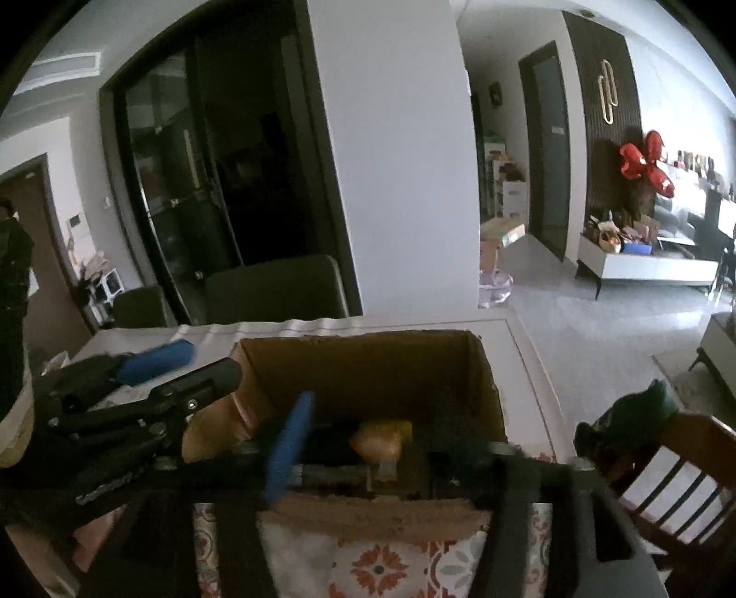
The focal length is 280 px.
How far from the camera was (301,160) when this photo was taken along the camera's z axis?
1255 mm

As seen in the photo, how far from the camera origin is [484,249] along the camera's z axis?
1.610 metres

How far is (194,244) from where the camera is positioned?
4.872ft

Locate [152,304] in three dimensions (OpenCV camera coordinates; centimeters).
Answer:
(-67.9, -3.9, 68.0)

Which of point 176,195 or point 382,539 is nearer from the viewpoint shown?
point 382,539

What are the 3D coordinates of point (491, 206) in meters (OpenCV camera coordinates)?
(1.480, -1.374, 3.114)

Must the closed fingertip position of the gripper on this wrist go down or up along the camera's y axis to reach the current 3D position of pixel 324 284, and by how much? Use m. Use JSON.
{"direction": "up", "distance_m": 0.104}

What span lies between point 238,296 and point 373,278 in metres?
0.827

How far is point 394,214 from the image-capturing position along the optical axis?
1179 mm

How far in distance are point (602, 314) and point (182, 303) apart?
2990 mm

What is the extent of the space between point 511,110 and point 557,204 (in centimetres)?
143.3

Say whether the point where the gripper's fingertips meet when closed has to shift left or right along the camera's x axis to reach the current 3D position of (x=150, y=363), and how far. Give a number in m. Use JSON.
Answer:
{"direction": "left", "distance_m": 0.139}

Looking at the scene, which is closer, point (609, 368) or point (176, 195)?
point (609, 368)

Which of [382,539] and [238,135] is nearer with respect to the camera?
[382,539]

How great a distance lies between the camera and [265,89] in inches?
40.18

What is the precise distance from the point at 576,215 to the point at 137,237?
3334 millimetres

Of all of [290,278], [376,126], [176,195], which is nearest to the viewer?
[290,278]

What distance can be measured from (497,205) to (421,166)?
2448mm

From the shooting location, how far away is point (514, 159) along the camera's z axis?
282.2 centimetres

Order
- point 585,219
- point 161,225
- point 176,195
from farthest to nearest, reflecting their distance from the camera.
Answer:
point 585,219, point 161,225, point 176,195

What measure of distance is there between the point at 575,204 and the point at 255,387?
252.8 cm

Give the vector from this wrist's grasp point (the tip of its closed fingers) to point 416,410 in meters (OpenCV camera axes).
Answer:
(0.047, 0.064, 0.163)

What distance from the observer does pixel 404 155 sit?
1028 millimetres

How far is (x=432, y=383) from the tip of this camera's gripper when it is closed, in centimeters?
15.2

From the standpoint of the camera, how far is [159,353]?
0.143 m

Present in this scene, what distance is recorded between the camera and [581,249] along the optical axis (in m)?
1.738

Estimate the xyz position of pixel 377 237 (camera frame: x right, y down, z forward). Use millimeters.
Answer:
(22, -358, 1246)
